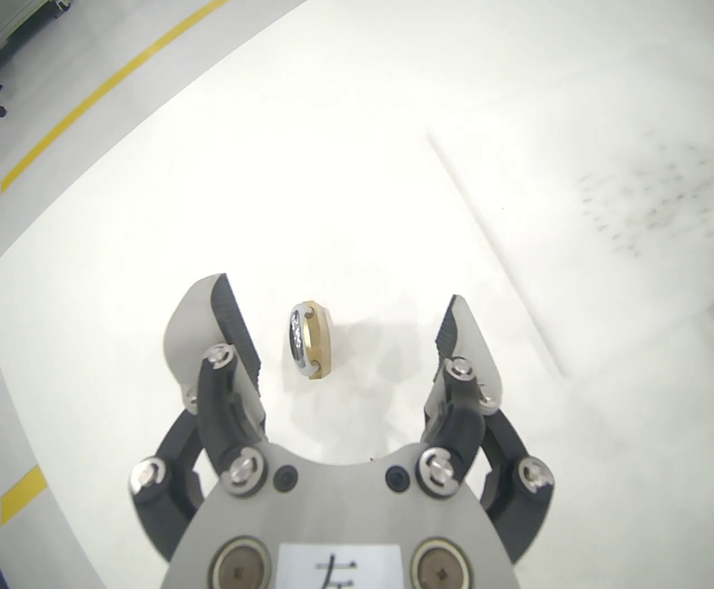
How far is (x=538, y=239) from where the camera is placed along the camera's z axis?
17.6 cm

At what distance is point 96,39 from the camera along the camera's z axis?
127.6cm

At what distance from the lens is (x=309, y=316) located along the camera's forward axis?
5.73 inches

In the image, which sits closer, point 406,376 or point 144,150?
point 406,376

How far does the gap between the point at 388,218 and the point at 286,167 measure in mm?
90

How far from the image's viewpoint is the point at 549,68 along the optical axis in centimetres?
19.5

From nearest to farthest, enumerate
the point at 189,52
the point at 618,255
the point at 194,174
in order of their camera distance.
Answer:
the point at 618,255 < the point at 194,174 < the point at 189,52

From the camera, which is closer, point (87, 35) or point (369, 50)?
point (369, 50)

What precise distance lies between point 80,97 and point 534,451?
2.101m

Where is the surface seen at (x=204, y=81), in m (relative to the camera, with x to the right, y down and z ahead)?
(-0.128, -0.193, 0.228)

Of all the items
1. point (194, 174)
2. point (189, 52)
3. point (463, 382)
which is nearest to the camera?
point (463, 382)

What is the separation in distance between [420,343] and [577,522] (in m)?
0.149

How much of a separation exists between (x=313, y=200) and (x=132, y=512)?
26.2cm

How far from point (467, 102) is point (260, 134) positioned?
0.539ft

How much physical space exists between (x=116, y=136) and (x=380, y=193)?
5.055 ft

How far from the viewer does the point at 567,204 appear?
0.177 meters

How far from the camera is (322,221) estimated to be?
0.195 m

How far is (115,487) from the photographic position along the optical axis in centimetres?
17.9

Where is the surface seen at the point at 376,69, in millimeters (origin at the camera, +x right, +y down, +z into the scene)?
(25, -185, 211)

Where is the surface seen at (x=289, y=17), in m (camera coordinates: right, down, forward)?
(-0.052, -0.258, 0.231)

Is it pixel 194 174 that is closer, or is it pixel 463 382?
pixel 463 382

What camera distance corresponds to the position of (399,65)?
8.23 inches

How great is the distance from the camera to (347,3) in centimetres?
22.6
